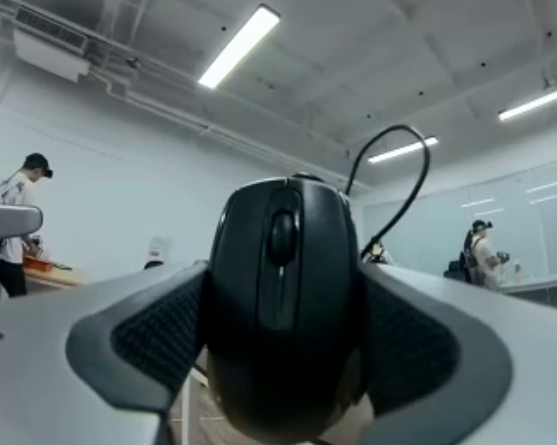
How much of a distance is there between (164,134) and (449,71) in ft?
13.733

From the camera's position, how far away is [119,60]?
7.717ft

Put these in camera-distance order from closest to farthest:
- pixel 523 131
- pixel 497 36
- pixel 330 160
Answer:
pixel 497 36 → pixel 523 131 → pixel 330 160

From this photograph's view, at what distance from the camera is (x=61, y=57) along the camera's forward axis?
194.8 centimetres

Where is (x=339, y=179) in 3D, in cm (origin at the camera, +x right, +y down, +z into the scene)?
(113.9, -76.7, 474.0)

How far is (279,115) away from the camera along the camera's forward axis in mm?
3147

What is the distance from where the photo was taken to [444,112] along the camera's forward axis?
3.642 m

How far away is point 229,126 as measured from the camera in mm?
3739

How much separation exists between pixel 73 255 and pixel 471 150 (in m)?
5.880

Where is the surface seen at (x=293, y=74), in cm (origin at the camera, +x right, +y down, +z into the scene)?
(21.1, -210.2, 331.0)

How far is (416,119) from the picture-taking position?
12.966ft

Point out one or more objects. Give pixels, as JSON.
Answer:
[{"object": "mouse", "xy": [281, 291]}]

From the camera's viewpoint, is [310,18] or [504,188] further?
[504,188]

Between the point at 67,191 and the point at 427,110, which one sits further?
the point at 427,110

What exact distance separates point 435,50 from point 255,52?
2446 mm

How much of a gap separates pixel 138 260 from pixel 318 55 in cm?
345.2

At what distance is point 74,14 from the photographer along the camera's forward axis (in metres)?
1.957

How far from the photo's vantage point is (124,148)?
9.563ft
